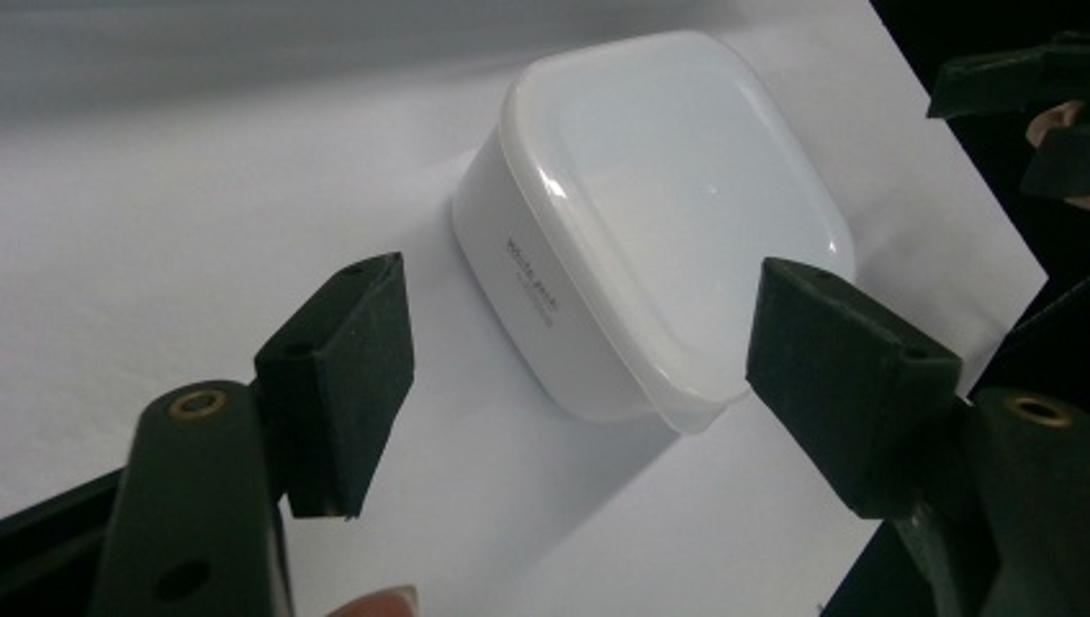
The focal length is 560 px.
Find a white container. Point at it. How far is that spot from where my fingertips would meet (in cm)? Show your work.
Where the fingertips would meet: pixel (569, 284), depth ≈ 10.8 cm
White container: pixel (641, 186), depth ≈ 16.2 cm
Forward = object depth − fingertip depth = 16.2 − 10.8 = 5.4 cm
Right of the fingertips ≈ 2.3 cm
Down from the fingertips ≈ -3.1 cm
Total distance = √(forward² + right² + down²) = √(5.4² + 2.3² + (-3.1)²) = 6.6 cm
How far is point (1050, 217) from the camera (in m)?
0.50
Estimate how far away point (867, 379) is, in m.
0.08
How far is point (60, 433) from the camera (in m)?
0.13
